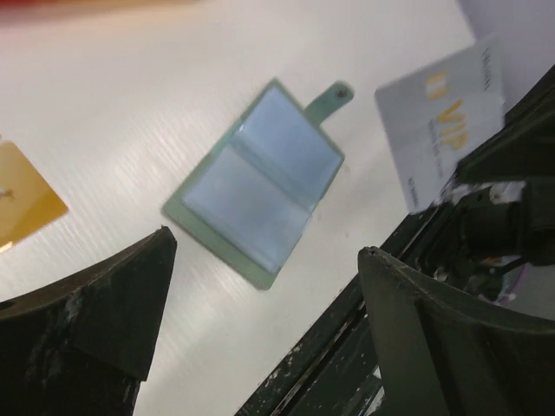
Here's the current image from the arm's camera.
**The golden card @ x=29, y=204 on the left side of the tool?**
Yes

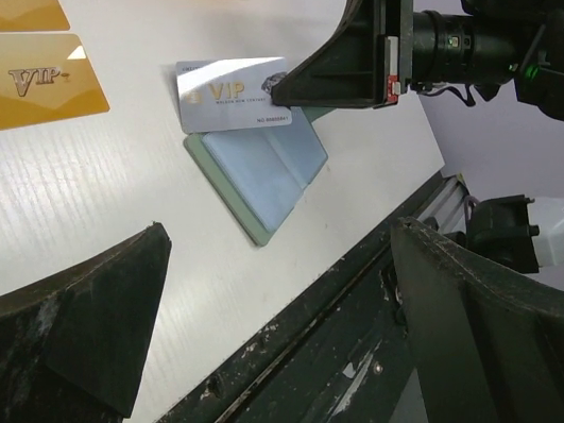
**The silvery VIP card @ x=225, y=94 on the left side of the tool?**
Yes

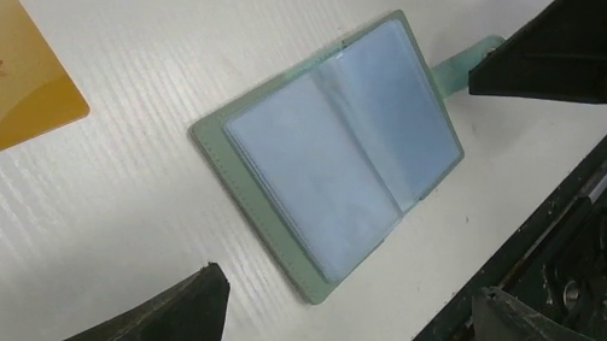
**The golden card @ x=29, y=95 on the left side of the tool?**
Yes

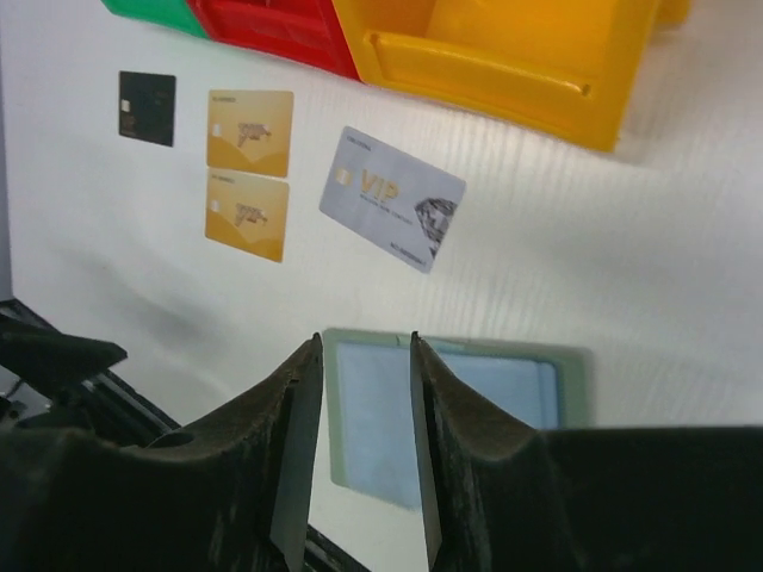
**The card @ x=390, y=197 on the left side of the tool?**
No

